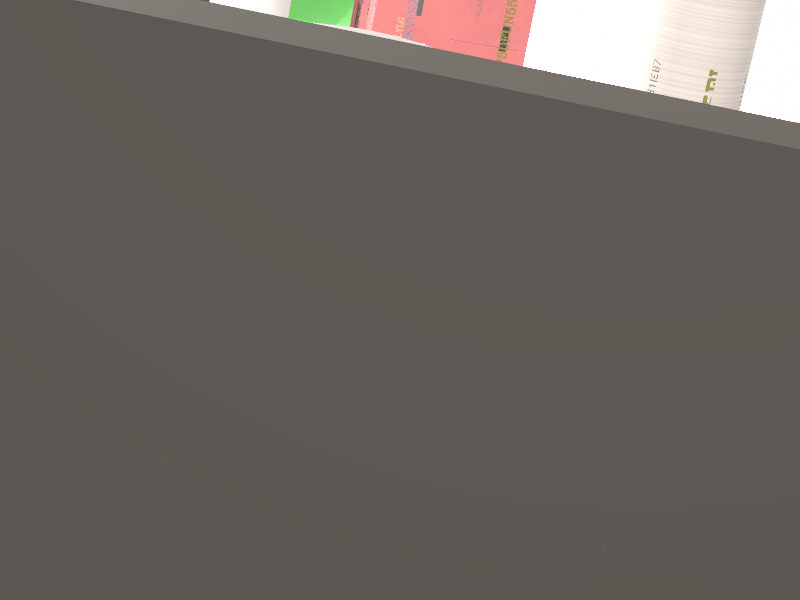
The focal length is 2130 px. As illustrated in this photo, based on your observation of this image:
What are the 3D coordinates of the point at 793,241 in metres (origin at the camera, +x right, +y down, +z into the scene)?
(0.061, -0.009, 0.330)

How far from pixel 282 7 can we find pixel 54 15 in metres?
0.584

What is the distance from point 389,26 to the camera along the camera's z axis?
818 millimetres

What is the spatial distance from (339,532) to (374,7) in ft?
1.613

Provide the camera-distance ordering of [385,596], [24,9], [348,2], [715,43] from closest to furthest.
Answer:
[24,9] < [385,596] < [715,43] < [348,2]

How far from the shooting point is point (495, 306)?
1.110 feet

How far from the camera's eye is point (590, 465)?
13.57 inches

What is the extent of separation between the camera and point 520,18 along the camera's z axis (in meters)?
0.820

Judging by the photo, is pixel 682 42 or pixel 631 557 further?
pixel 682 42

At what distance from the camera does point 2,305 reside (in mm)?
347

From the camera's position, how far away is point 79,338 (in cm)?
34.8

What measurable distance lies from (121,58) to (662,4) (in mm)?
665

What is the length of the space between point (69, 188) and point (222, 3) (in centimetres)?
56.3

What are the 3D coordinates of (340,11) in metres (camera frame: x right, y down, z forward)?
(-0.032, -0.154, 1.140)

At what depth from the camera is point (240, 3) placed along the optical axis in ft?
2.934

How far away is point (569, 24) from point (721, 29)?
456 millimetres

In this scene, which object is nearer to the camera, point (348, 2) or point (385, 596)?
point (385, 596)

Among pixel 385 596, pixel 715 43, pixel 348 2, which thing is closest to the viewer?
pixel 385 596

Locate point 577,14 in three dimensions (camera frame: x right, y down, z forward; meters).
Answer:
(0.122, -0.196, 1.460)

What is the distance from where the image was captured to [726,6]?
0.964 metres

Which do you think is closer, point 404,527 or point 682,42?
point 404,527

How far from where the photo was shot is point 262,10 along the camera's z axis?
2.954 feet

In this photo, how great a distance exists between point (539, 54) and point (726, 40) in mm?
338
